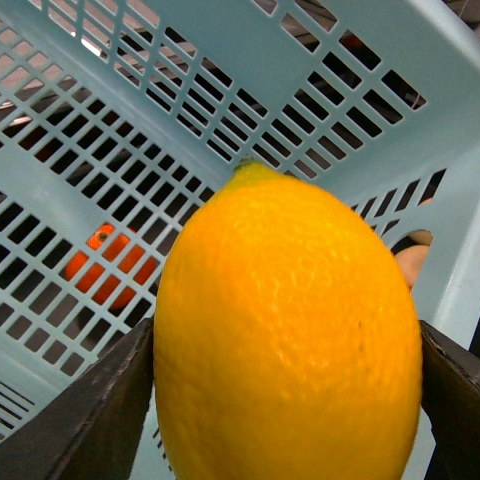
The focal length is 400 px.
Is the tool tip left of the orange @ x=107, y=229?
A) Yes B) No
B) No
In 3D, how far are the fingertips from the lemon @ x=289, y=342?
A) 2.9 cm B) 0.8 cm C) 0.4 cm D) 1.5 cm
A) 2.9 cm
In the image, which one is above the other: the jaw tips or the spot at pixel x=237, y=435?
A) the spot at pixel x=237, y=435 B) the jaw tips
B) the jaw tips
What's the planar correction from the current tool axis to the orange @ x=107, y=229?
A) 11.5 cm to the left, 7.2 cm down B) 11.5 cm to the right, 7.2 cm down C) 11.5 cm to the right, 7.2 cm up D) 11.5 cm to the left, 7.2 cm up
A) 11.5 cm to the left, 7.2 cm down
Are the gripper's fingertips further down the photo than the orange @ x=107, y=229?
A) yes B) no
A) yes
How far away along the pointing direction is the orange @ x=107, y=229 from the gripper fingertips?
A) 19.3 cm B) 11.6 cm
A) 19.3 cm
